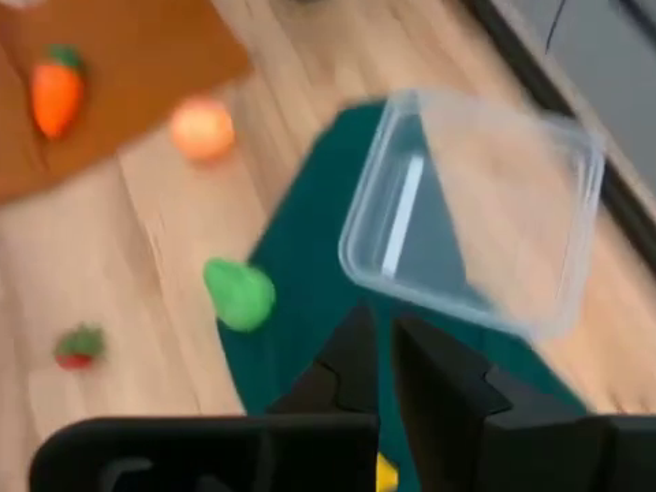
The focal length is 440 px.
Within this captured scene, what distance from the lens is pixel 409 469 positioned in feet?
1.083

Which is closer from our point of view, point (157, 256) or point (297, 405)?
point (297, 405)

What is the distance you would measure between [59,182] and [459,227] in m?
0.383

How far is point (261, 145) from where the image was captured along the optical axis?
1.422 ft

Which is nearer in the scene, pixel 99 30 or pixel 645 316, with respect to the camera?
pixel 645 316

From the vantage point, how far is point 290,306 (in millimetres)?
373

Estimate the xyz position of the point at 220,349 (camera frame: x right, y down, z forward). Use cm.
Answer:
(-9.1, 8.7, 37.6)

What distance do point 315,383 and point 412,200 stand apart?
0.348 meters

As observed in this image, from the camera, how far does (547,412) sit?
5.9 centimetres

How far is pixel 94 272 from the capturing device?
406 millimetres

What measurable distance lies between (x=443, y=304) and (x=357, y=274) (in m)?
0.063

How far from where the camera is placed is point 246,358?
36.4 centimetres

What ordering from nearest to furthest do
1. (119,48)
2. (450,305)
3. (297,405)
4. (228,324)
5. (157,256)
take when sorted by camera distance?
(297,405), (450,305), (228,324), (157,256), (119,48)

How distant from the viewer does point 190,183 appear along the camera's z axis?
42.6 cm

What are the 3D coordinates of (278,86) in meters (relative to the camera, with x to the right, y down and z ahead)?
(-0.050, -0.161, 0.452)

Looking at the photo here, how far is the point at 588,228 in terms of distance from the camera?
1.051 feet

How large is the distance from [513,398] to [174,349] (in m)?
0.359

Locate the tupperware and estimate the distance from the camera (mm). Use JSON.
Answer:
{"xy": [472, 220], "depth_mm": 394}
